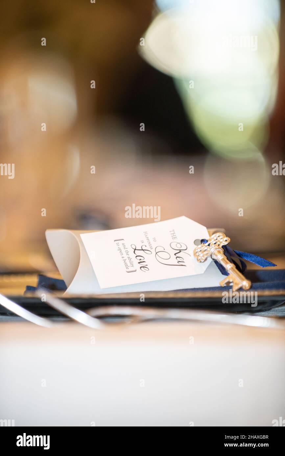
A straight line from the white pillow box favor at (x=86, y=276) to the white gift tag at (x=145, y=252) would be 4.1 cm long.
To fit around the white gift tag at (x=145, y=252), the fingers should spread 3.7 cm.
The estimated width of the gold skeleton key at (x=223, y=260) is 2.4 cm.
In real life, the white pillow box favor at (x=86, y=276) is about 10.6 cm long.
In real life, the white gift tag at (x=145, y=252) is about 7.7 cm long.
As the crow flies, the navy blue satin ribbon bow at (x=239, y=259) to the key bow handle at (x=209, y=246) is 3.5 cm.
